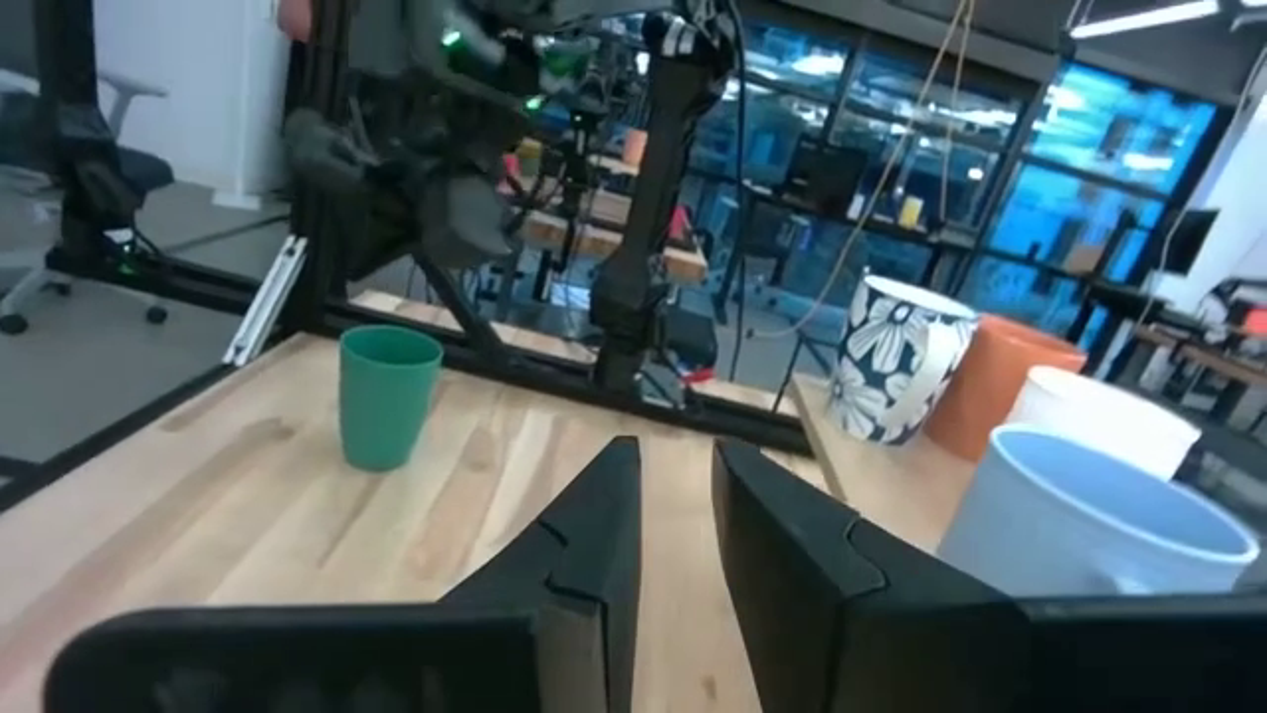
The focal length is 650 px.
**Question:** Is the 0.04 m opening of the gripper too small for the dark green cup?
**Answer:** Yes

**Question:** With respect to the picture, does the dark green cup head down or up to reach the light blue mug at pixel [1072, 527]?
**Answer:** down

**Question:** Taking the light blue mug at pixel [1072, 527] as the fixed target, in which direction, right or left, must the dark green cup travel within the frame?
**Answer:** right

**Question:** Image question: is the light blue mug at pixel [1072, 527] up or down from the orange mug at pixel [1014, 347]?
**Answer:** down

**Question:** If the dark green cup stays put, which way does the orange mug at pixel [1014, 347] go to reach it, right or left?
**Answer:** left

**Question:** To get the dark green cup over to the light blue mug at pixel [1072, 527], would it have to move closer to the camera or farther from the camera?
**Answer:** closer

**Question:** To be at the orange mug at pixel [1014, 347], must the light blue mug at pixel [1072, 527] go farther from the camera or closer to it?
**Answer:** farther

